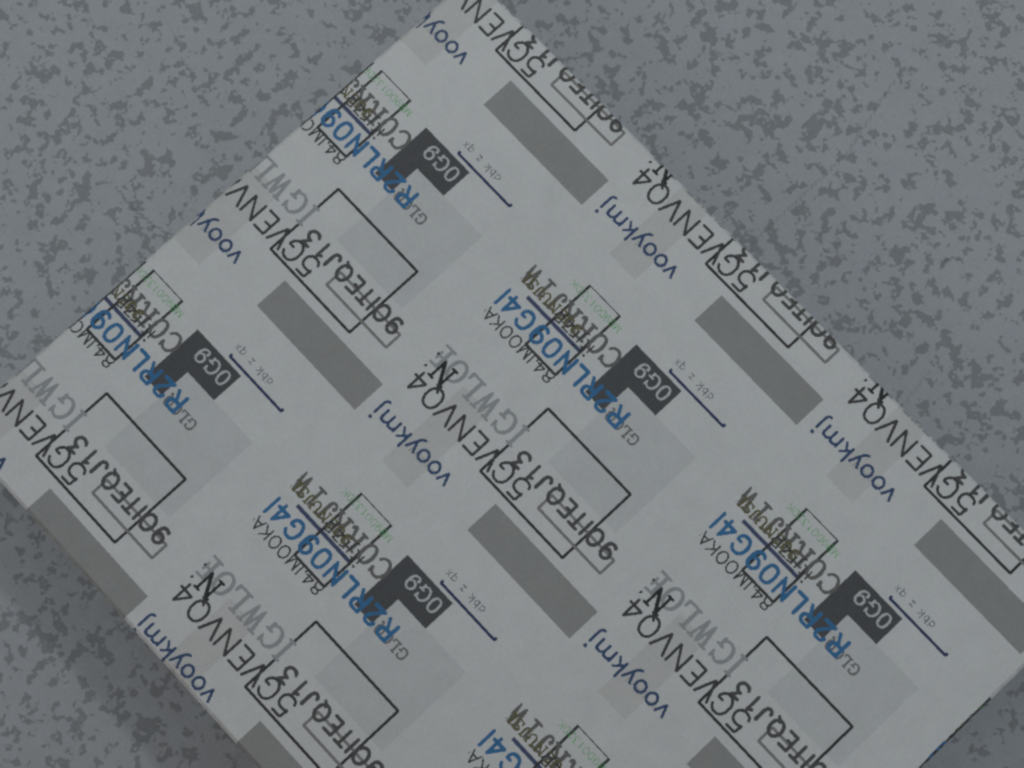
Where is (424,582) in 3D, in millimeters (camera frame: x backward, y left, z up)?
(-538, 21, -47)

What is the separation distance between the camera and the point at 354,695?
0.53 metres

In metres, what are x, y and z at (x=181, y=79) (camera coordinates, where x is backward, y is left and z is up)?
(-0.595, 0.086, 0.080)

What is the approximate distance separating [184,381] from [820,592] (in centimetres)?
16.0

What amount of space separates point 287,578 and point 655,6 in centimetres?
18.3

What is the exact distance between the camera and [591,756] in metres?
0.53

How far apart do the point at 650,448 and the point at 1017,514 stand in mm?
99

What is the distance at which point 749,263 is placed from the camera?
0.56 metres

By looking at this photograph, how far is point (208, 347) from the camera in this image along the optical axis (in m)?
0.55

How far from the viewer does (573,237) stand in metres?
0.56

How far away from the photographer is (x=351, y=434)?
54.5cm

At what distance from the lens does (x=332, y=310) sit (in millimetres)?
551

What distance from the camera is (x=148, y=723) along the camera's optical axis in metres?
0.56

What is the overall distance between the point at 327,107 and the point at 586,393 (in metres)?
0.10

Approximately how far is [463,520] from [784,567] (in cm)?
7.7

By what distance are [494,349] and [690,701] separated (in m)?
0.10

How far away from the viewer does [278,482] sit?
21.36 inches

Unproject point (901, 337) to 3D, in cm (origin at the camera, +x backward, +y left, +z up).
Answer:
(-58.2, -10.0, 1.2)
